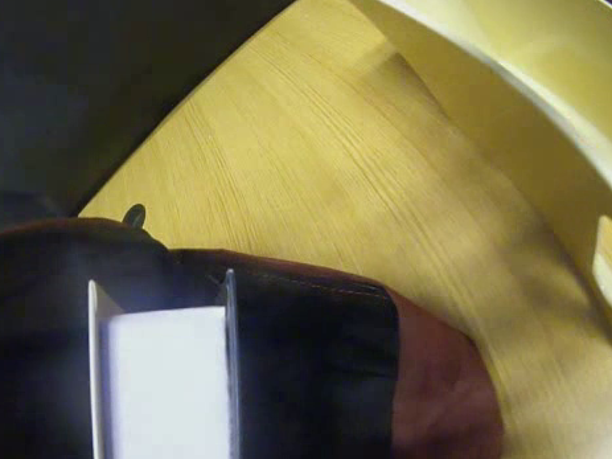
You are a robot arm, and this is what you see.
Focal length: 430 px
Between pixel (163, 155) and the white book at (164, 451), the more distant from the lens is pixel (163, 155).
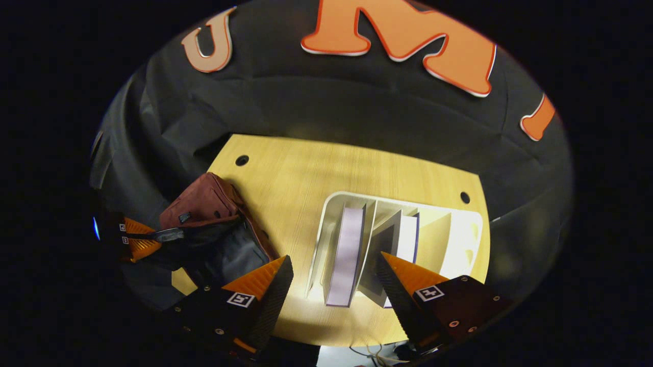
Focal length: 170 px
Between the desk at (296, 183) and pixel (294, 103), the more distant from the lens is the desk at (296, 183).
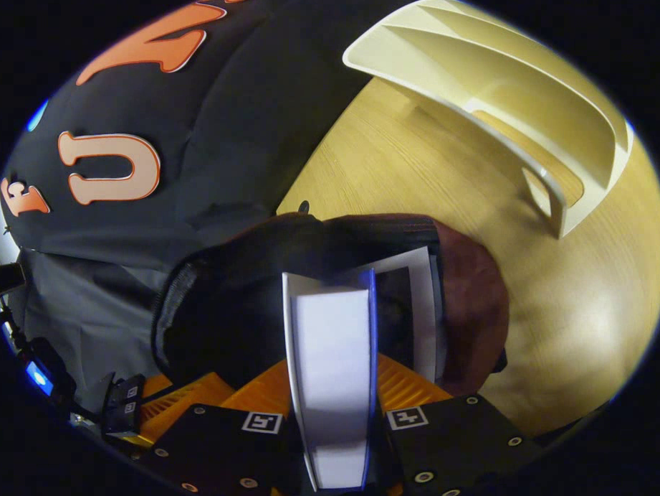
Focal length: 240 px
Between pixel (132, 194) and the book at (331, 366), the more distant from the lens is pixel (132, 194).
